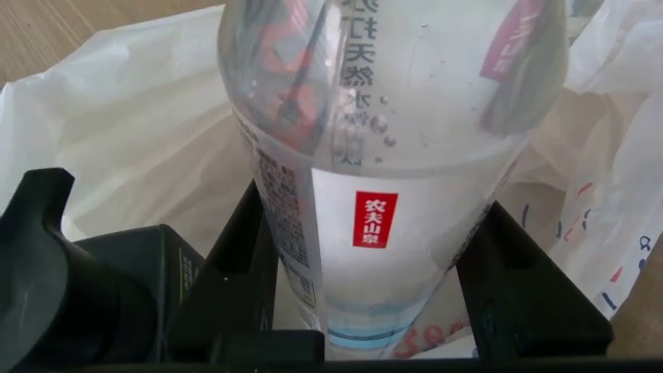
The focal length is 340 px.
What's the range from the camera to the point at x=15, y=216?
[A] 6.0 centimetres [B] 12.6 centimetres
[A]
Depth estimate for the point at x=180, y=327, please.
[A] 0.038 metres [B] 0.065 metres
[B]
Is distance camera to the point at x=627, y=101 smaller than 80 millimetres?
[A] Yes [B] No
[B]
